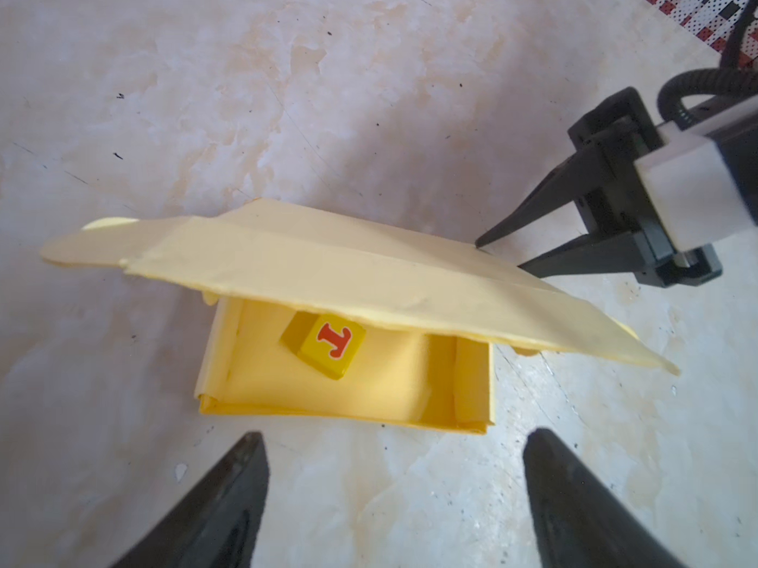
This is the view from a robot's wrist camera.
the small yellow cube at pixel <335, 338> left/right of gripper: Left.
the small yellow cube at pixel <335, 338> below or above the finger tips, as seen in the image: Above.
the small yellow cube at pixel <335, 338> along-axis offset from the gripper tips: 11 cm.
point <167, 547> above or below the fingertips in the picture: Below.
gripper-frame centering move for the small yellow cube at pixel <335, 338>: 3 cm left; 5 cm down.
